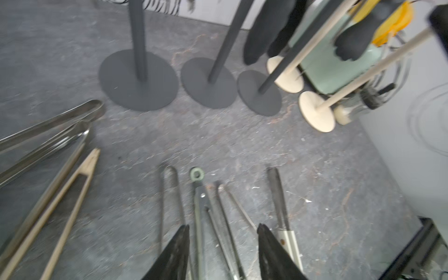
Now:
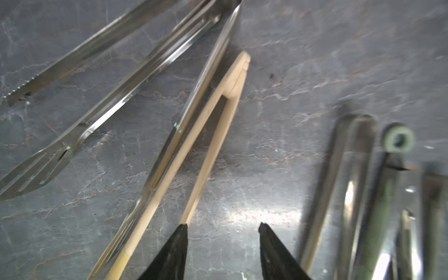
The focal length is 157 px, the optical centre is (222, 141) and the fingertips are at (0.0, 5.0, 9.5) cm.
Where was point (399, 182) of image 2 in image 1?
[196, 194]
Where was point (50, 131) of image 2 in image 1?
out of view
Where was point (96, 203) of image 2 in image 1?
out of view
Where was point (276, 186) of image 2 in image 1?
[132, 223]
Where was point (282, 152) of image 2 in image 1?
[133, 199]
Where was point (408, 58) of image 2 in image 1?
[189, 139]
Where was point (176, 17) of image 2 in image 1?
[48, 137]
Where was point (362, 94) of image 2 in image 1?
[173, 157]
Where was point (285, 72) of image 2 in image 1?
[128, 154]
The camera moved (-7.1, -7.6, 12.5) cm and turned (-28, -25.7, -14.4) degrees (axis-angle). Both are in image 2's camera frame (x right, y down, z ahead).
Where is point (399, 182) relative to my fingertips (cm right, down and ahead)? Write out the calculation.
Same point in image 1: (196, 194)
Lens distortion: small
Without the rotation = (196, 194) rotated by (28, 25.7, 14.4) degrees = (266, 116)
Disparity in x = 266 - 399 = -133 px
Pixels from centre = 266 - 222 = 44 px
Depth = (focal length * move right - pixels from centre * move ahead) / disparity = (157 * (-7.1) - 44 * 12.5) / (-133) = (-1114.7 - 550) / (-133) = -1664.7 / (-133) = 12.5 cm
Right of the camera ~ 14.2 cm
Down from the camera ~ 3.1 cm
Offset = (right, down, depth) - fingertips = (14.2, 3.1, 12.5) - (0.0, 5.0, 9.5) = (14.2, -1.9, 3.0) cm
Is that point where the fingertips would close? no
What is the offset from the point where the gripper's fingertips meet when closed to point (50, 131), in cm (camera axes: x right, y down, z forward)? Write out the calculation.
Same point in image 1: out of view, so can't triangulate
Depth by eye ~ 14.7 cm
Right of the camera = (x - centre x) * depth / focal length = (50 - 222) * 14.7 / 157 = -16.1 cm
Down from the camera = (y - centre y) * depth / focal length = (131 - 141) * 14.7 / 157 = -0.9 cm
Offset = (right, down, depth) - fingertips = (-16.1, -0.9, 14.7) - (0.0, 5.0, 9.5) = (-16.1, -5.9, 5.2) cm
Is that point where the fingertips would close? no
